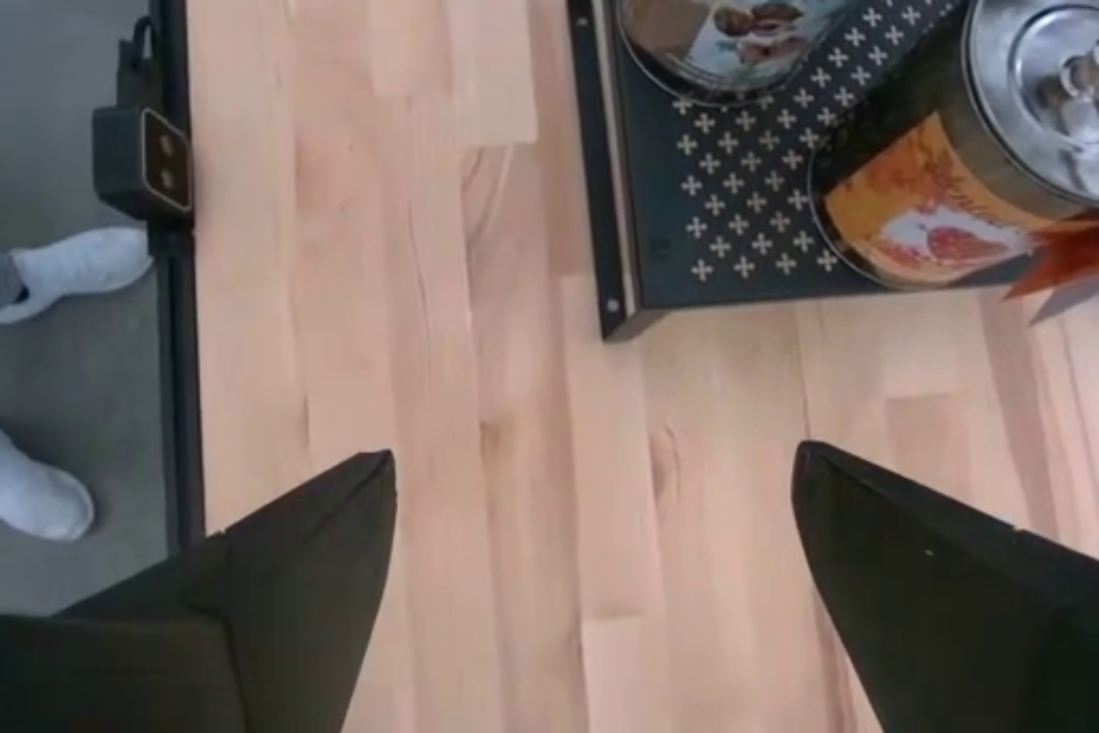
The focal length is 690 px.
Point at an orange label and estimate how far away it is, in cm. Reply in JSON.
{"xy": [921, 219], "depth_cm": 20.8}
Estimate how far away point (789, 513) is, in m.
0.384
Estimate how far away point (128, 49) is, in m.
0.351
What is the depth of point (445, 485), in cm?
37.6
